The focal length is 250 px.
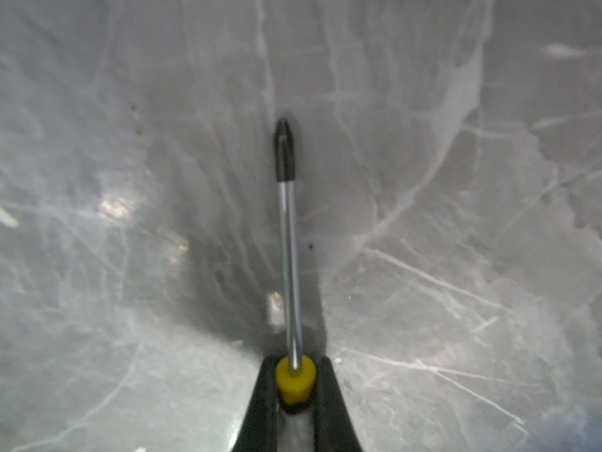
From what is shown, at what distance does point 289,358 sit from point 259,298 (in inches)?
0.77

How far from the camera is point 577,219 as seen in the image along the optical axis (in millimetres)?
84

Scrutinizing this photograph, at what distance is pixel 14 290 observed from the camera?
0.226ft

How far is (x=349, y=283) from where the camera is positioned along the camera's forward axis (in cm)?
8.2

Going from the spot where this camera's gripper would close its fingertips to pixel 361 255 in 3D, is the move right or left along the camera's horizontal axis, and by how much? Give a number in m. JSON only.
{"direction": "right", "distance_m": 0.020}

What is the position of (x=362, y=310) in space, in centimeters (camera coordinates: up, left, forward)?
(-2.8, -2.1, 8.7)

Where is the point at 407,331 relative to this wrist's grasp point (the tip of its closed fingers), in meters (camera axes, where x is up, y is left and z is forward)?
(0.014, -0.041, 0.001)

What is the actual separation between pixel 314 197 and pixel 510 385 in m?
0.132

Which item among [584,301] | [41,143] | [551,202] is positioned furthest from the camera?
[584,301]

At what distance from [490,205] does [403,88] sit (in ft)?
0.148

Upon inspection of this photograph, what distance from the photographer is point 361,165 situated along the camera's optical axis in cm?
6.8

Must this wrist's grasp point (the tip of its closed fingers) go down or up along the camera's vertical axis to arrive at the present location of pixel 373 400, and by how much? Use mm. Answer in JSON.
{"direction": "down", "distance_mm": 20}

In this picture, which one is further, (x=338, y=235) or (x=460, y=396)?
(x=460, y=396)

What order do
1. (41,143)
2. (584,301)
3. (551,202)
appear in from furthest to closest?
(584,301) > (551,202) > (41,143)

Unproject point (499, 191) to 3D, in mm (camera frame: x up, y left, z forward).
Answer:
(10, -60, 76)

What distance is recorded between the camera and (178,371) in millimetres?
88

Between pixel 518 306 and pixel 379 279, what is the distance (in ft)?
0.200

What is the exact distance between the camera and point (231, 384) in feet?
0.305

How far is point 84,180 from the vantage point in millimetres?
60

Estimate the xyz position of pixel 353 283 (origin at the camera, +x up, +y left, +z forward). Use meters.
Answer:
(-0.018, -0.017, 0.082)

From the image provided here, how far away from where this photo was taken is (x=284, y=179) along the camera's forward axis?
66 mm

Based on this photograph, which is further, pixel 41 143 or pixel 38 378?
pixel 38 378

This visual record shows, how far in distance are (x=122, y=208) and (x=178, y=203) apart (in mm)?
14

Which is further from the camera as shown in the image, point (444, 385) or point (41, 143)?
point (444, 385)

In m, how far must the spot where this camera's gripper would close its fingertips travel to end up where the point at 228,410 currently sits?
0.033

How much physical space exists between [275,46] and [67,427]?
0.139m

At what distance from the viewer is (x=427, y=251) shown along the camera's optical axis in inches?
3.21
